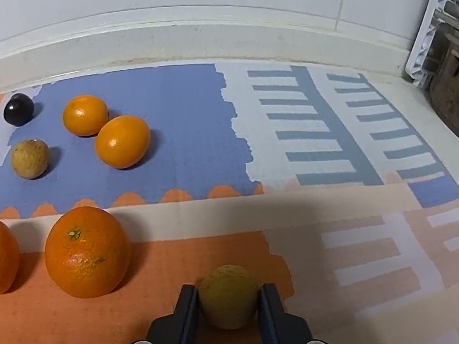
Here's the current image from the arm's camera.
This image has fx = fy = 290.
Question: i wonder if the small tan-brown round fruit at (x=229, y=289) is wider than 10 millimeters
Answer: yes

